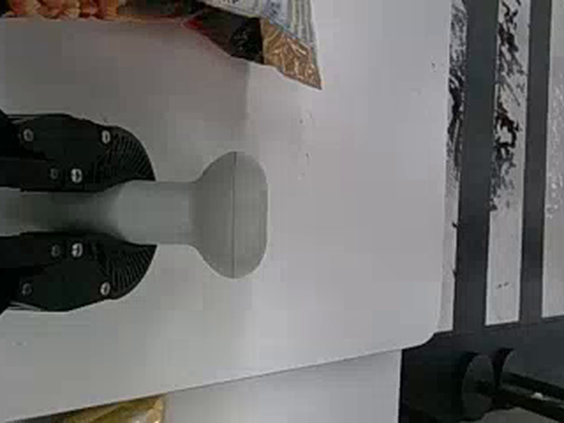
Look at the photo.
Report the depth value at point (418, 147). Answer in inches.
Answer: 16.8 in.
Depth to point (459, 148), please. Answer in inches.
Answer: 74.9 in.
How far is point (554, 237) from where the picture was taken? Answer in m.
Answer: 2.626 m.
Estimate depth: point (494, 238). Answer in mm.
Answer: 2116 mm.
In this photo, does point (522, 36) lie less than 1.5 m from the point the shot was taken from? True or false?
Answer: False.
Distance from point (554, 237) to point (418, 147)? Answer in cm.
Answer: 278.9 cm.
